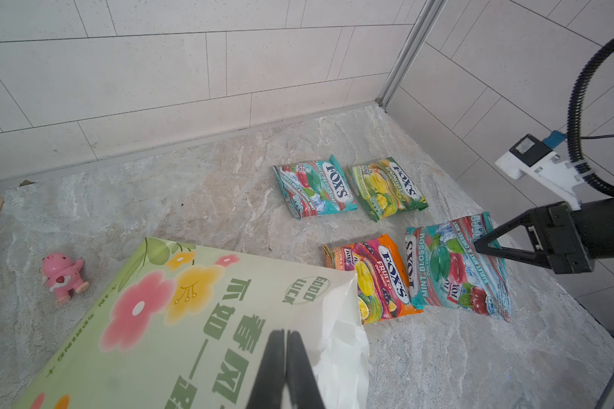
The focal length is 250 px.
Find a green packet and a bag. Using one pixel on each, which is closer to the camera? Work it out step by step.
Green packet: pixel (383, 186), depth: about 52.6 cm
Bag: pixel (458, 277), depth: about 35.8 cm
Compare the depths: 35.8 < 52.6
Answer: bag
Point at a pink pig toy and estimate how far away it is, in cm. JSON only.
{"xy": [61, 271], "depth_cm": 33.7}
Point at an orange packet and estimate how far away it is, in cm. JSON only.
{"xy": [373, 256], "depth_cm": 43.4}
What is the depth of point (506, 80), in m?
0.554
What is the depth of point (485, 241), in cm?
34.5
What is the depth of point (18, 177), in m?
0.452
